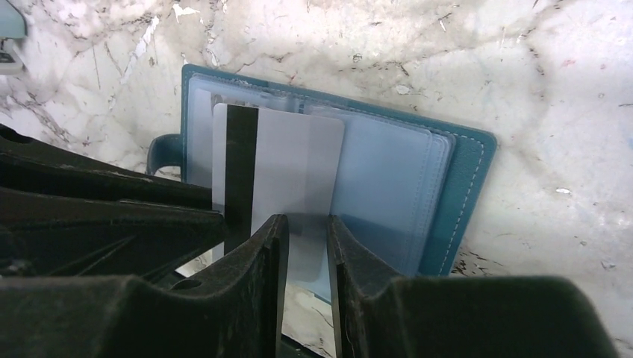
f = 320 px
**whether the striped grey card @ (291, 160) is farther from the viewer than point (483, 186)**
Yes.

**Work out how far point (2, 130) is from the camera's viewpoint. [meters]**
0.119

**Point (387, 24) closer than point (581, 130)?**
No.

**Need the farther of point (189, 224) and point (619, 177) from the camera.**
point (189, 224)

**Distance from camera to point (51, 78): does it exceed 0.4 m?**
No.

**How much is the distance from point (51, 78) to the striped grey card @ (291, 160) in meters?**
0.253

